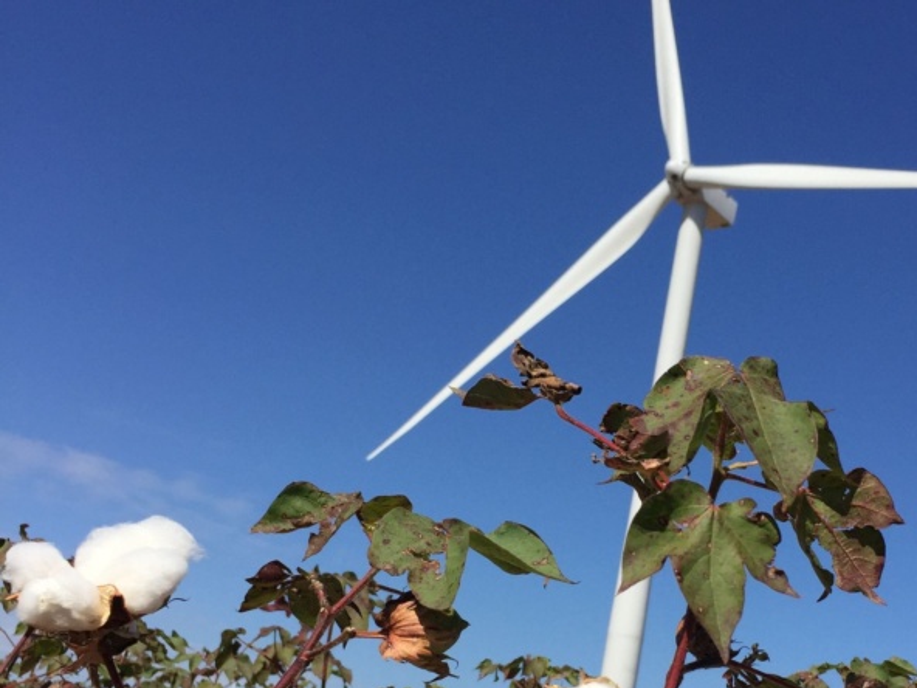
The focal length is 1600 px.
### How far off is the green leaf at pixel x=704, y=553 from the open cotton boll at pixel x=129, y=540? A rough figure will do.
286 millimetres.

